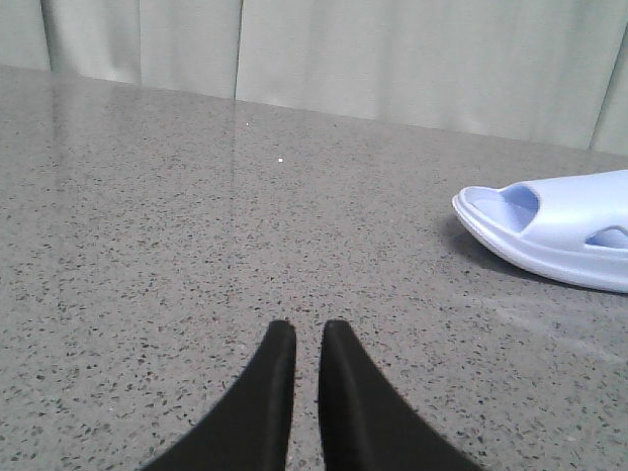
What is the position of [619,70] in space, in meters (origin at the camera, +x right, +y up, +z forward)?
(0.351, 0.190, 0.572)

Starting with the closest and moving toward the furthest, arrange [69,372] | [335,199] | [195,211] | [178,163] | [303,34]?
[69,372]
[195,211]
[335,199]
[178,163]
[303,34]

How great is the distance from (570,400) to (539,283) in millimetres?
101

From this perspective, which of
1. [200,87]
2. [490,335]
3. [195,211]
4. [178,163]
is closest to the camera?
[490,335]

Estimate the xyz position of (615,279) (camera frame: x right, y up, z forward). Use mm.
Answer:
(182, -26, 307)

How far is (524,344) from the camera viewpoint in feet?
0.849

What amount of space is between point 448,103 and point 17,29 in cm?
55.0

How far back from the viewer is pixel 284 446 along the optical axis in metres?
0.072

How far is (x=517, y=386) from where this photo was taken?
0.757 ft

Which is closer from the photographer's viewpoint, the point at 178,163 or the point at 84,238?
the point at 84,238

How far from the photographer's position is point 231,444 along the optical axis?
68 mm

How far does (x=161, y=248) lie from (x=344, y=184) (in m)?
0.177

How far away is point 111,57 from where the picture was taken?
62.7 cm

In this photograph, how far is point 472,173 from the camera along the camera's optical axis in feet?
1.584

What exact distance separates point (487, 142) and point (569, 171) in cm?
10.0

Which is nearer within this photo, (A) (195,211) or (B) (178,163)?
(A) (195,211)

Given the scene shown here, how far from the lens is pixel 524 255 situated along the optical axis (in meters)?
0.307

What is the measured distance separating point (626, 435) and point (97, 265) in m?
0.263

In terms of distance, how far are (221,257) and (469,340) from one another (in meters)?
0.144

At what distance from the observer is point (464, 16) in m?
0.566

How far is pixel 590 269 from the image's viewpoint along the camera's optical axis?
30.6 centimetres

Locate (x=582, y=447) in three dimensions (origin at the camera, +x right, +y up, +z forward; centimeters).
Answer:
(10.8, -8.4, 20.5)

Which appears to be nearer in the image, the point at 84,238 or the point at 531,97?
the point at 84,238
